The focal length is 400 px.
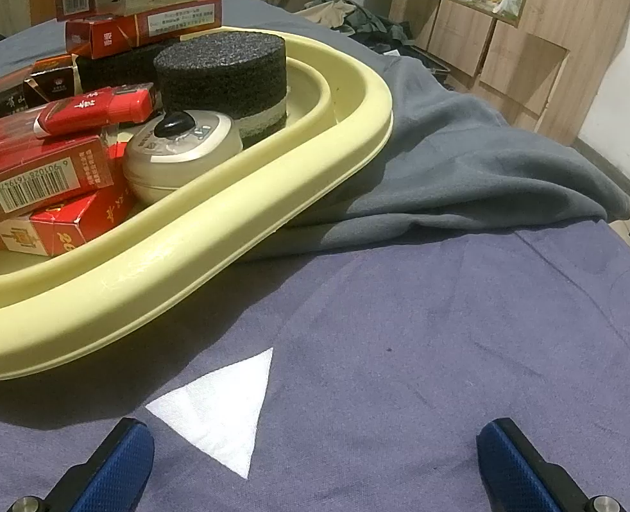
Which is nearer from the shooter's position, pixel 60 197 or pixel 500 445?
pixel 500 445

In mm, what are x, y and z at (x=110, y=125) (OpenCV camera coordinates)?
(-81, -55, 140)

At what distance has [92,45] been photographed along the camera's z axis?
6.80 inches

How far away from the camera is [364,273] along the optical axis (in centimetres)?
15.6

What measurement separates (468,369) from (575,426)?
0.049 metres

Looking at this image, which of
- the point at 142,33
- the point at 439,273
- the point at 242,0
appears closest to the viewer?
the point at 439,273

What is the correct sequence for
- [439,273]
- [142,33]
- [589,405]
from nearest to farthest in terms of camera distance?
[589,405] < [439,273] < [142,33]

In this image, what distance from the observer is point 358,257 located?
162 mm

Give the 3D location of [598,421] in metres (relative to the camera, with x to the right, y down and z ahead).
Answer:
(0.108, 0.058, 0.112)

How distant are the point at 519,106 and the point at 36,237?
65.38 inches

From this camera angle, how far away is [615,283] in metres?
0.161

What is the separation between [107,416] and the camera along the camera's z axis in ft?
0.340

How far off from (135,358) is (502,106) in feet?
5.546

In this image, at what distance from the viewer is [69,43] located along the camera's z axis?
182 mm

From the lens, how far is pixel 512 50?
128.2 centimetres

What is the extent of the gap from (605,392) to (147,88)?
0.219 meters

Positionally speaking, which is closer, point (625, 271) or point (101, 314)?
point (101, 314)

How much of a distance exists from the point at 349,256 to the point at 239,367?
0.065m

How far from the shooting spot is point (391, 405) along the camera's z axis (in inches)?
4.60

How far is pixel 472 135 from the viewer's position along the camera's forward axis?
7.98 inches

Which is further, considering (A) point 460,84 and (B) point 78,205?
(A) point 460,84

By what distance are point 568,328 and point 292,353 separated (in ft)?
0.380

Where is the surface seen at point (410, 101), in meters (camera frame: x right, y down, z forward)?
(0.058, -0.095, 0.226)
